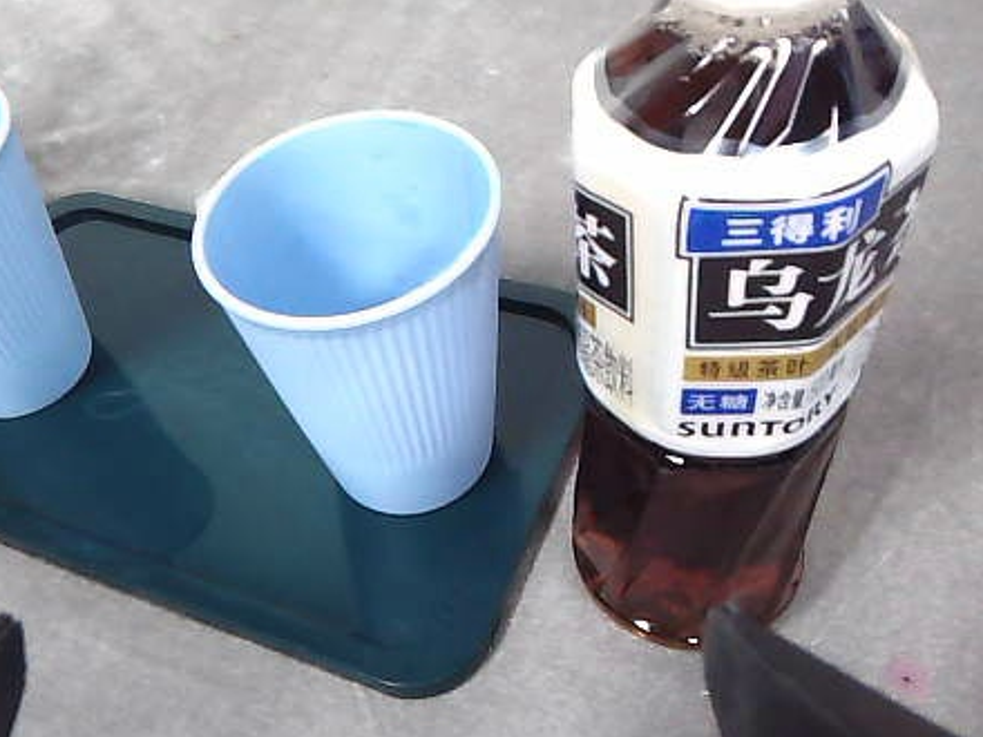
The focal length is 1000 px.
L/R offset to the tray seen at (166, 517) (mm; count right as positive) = -69
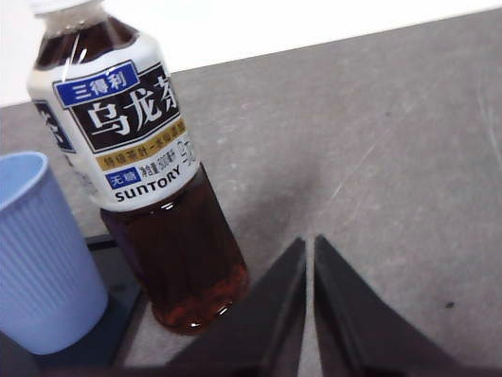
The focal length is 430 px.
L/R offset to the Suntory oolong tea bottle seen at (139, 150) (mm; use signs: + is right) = -77
